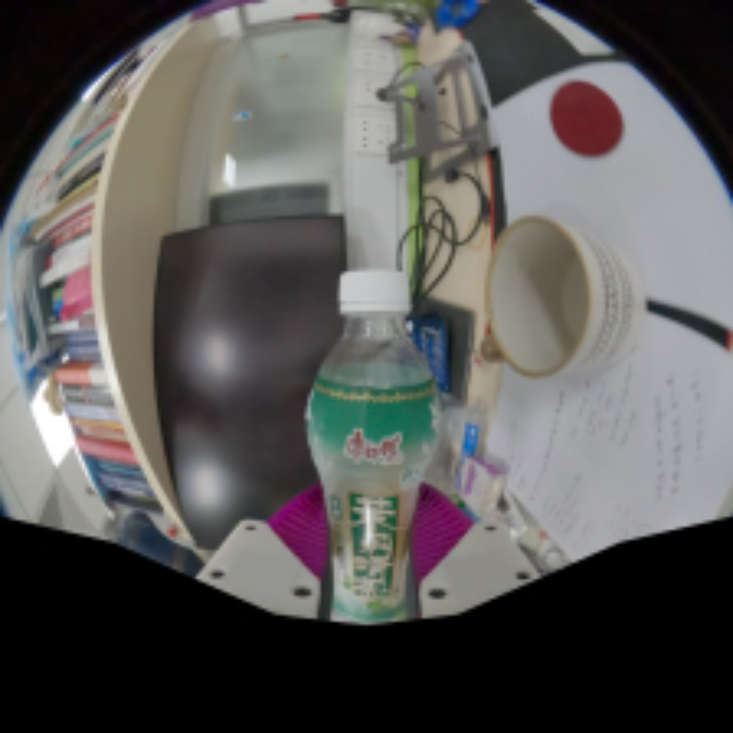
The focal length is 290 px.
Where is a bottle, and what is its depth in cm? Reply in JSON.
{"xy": [371, 413], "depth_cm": 9.4}
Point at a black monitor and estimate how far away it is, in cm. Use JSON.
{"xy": [247, 315], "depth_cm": 38.8}
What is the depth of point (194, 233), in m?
0.361
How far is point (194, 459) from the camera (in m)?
0.376
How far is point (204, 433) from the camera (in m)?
0.380
